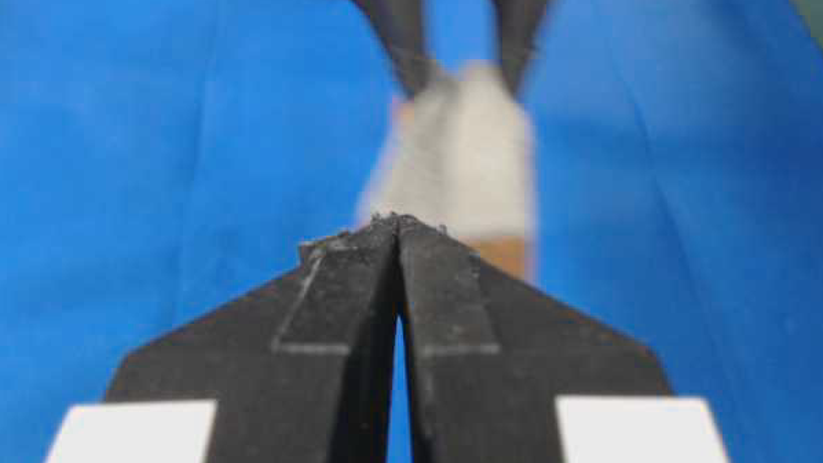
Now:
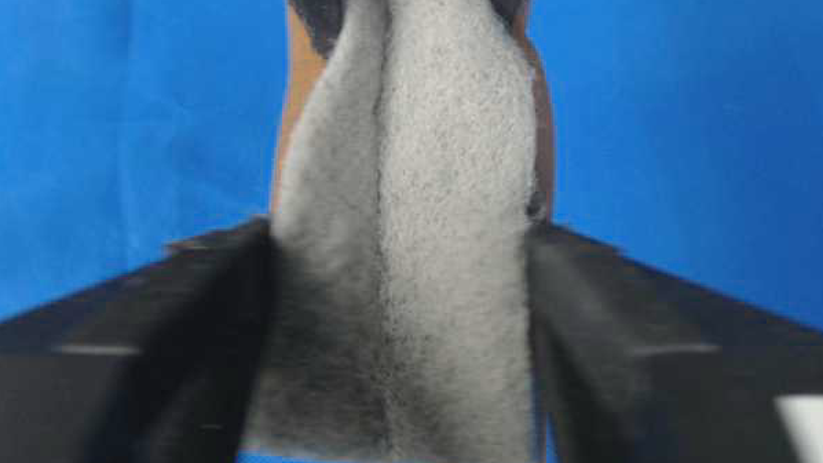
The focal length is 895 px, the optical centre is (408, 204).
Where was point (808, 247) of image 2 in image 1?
[622, 325]
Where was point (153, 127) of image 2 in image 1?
[201, 227]
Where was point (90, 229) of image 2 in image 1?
[151, 279]
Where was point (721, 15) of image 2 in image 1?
[577, 199]
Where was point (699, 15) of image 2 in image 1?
[563, 198]
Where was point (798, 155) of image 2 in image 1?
[619, 276]
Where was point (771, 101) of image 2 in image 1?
[604, 247]
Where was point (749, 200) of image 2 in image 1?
[587, 298]
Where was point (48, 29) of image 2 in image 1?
[137, 167]
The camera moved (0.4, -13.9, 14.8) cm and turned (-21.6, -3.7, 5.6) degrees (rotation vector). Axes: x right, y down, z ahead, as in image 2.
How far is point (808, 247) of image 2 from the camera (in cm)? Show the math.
Match in image 1: (622, 325)
Lens distortion: small
Corrected for the turn = (622, 325) rotated by (21.6, 3.7, -5.6) degrees = (685, -44)
Parallax in y = -44 - 247 = -291 px
Pixels from centre = -44 - 204 = -248 px
Depth = (focal length * move down - pixels from centre * move ahead) / parallax = (895 * (-13.9) - (-248) * 14.8) / (-291) = (-12440.5 - (-3670.4)) / (-291) = -8770.1 / (-291) = 30.1 cm
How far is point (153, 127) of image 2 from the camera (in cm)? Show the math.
Match in image 1: (201, 227)
Lens distortion: small
Corrected for the turn = (201, 227) rotated by (21.6, 3.7, -5.6) degrees = (237, -103)
Parallax in y = -103 - 127 = -230 px
Pixels from centre = -103 - 204 = -307 px
Depth = (focal length * move down - pixels from centre * move ahead) / parallax = (895 * (-13.9) - (-307) * 14.8) / (-230) = (-12440.5 - (-4543.6)) / (-230) = -7896.9 / (-230) = 34.3 cm
